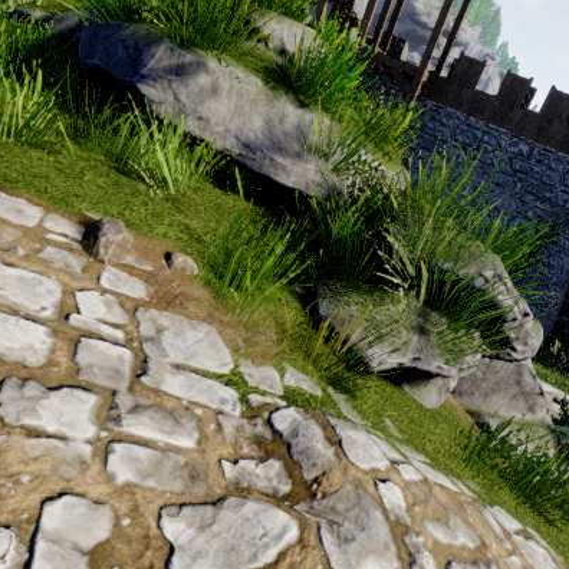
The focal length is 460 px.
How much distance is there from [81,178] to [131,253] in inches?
31.2

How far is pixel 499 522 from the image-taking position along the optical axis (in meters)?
2.45

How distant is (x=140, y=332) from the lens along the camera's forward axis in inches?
92.4

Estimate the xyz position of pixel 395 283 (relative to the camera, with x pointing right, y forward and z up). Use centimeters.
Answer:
(96, 380, 1)

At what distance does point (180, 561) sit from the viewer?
1.51 metres

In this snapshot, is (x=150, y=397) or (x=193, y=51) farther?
(x=193, y=51)

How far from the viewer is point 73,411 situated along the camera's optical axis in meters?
1.77

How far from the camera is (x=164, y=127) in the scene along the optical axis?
3973mm

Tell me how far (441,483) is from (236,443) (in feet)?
3.90

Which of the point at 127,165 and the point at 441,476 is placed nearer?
the point at 441,476

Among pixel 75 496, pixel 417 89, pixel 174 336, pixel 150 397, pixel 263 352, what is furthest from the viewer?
pixel 417 89

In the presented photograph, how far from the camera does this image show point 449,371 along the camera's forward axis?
3.52 meters

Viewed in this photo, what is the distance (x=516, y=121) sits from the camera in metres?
18.2

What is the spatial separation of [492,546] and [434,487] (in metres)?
0.37

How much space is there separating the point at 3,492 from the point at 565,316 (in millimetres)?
22880

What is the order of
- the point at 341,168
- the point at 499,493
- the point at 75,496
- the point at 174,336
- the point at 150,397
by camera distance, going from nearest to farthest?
the point at 75,496, the point at 150,397, the point at 174,336, the point at 499,493, the point at 341,168

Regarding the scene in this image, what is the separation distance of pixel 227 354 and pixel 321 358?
85 cm

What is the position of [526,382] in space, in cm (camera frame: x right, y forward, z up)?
(278, 496, -112)

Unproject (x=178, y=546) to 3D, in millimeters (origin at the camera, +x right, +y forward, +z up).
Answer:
(-326, 1552, -841)

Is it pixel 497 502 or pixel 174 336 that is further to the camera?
pixel 497 502

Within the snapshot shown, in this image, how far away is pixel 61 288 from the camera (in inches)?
90.6

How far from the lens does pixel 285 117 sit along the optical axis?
13.9 ft

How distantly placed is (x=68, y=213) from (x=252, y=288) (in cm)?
114
